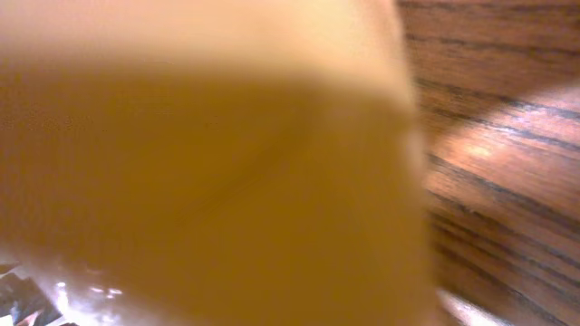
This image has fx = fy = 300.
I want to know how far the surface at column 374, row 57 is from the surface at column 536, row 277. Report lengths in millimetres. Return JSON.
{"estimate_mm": 57}
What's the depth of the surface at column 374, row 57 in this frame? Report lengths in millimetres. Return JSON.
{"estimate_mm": 66}
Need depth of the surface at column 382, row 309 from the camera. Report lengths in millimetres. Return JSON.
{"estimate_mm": 86}
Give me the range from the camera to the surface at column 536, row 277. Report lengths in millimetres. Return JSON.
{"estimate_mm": 60}
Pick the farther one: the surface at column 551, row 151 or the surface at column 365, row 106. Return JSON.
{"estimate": "surface at column 365, row 106"}
